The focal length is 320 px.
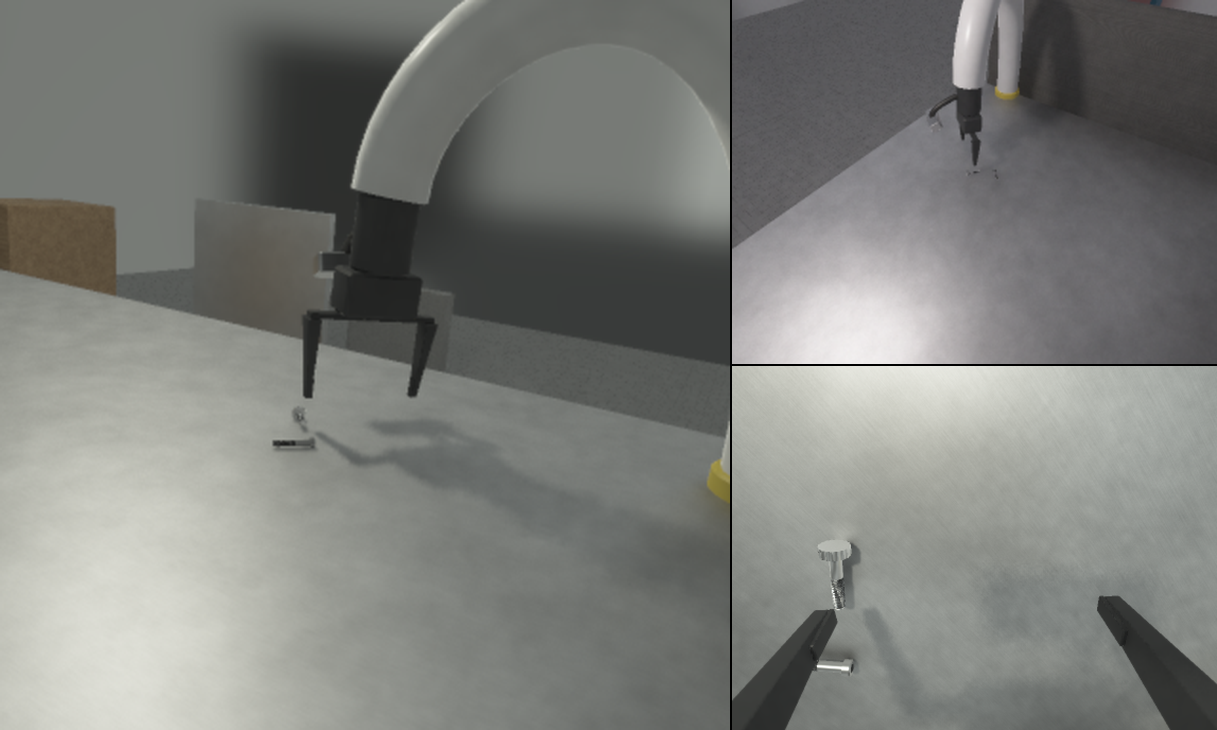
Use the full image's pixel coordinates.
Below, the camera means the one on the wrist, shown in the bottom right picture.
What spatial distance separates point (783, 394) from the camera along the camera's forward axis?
12.4 centimetres

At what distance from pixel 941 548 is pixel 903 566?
0.071 feet

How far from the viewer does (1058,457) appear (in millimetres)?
136

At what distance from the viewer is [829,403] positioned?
0.413ft

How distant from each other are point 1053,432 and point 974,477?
0.123ft

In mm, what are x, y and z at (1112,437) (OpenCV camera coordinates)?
(57, -46, 133)

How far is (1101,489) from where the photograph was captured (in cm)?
14.2

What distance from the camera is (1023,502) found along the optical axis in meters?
0.144

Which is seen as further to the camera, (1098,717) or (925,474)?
(1098,717)

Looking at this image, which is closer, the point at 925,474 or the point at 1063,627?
the point at 925,474

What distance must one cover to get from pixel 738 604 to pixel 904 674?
0.097 meters

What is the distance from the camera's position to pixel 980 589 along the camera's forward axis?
0.534 feet

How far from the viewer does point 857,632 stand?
17.3 centimetres

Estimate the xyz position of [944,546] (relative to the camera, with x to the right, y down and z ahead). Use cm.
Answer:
(-1.4, -0.1, 15.3)

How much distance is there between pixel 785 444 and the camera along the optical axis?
132 mm

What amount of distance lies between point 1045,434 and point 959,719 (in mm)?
176

